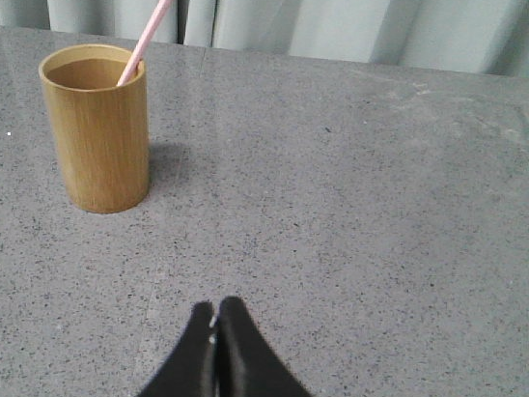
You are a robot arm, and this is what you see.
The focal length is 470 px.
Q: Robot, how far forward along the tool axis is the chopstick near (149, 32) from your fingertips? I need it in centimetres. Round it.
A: 31
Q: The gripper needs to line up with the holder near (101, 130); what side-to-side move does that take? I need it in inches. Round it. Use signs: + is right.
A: -4
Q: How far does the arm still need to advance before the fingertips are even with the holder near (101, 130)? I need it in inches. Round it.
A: 11
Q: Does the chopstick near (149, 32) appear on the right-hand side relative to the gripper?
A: No.
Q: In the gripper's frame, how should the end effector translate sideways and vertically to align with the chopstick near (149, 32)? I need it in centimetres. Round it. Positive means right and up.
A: -6, 7
